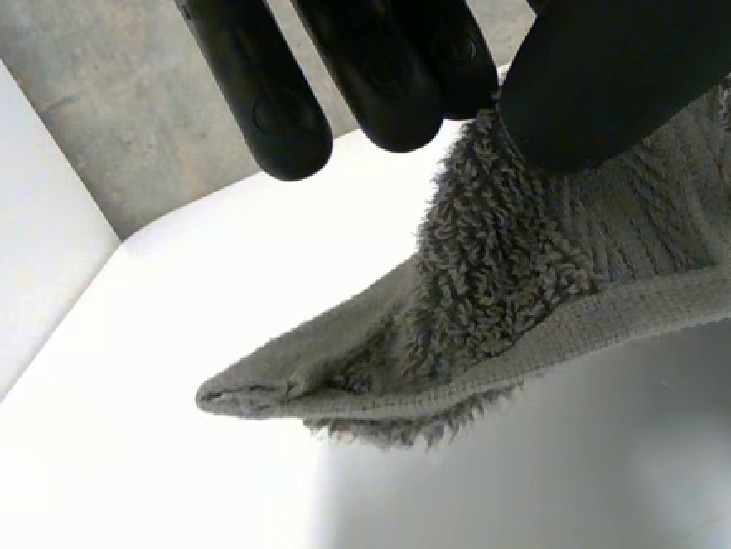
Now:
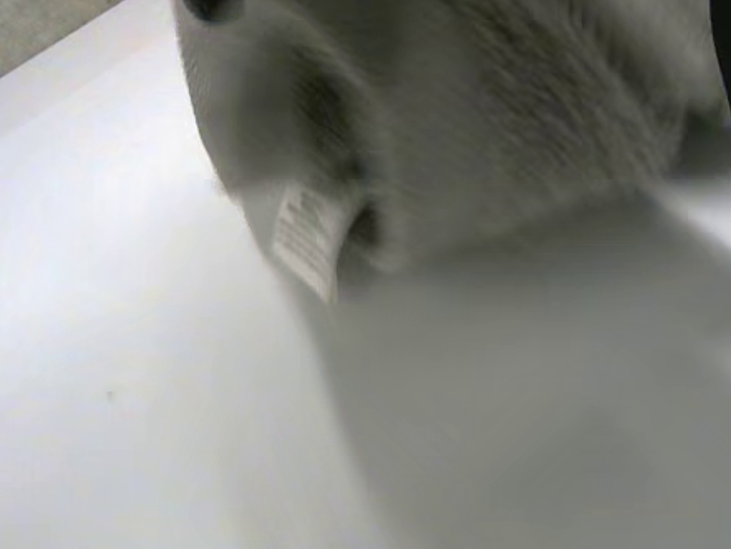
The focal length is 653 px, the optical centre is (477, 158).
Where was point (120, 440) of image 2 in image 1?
[325, 472]
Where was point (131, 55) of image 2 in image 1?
[346, 182]
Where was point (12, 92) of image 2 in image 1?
[245, 195]
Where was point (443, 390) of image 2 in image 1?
[587, 477]
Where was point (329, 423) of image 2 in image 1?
[494, 486]
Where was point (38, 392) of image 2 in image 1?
[262, 426]
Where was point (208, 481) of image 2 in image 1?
[394, 513]
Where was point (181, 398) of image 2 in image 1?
[376, 450]
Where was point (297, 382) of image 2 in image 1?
[470, 453]
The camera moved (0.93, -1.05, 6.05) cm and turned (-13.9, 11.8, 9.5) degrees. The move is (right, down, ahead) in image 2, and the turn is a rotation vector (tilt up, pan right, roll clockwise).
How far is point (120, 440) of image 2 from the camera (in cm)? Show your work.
In image 1: (325, 472)
Lens distortion: small
Without the rotation = (325, 472) rotated by (13.9, -11.8, -9.5) degrees = (236, 338)
Parallax in x = 236 - 120 = 116 px
Pixels from centre = 236 - 477 = -241 px
Depth = (focal length × move right - pixels from centre × move ahead) / parallax = (653 × 0.93 - (-241) × 6.05) / 116 = (607.29 - (-1458.05)) / 116 = 2065.34 / 116 = 17.8 cm
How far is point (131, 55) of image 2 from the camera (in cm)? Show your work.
In image 1: (346, 182)
Lens distortion: small
Without the rotation = (346, 182) rotated by (13.9, -11.8, -9.5) degrees = (187, 53)
Parallax in x = 187 - 131 = 56 px
Pixels from centre = 187 - 477 = -290 px
Depth = (focal length × move right - pixels from centre × move ahead) / parallax = (653 × 0.93 - (-290) × 6.05) / 56 = (607.29 - (-1754.5)) / 56 = 2361.79 / 56 = 42.2 cm
